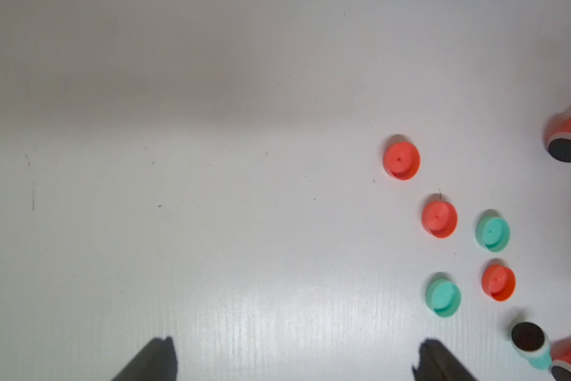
left or right: which way must the red cap at pixel 401,155 be moved to line up with the gripper?
left
gripper goes 21 cm forward, fingertips past the red cap at pixel 401,155?
yes
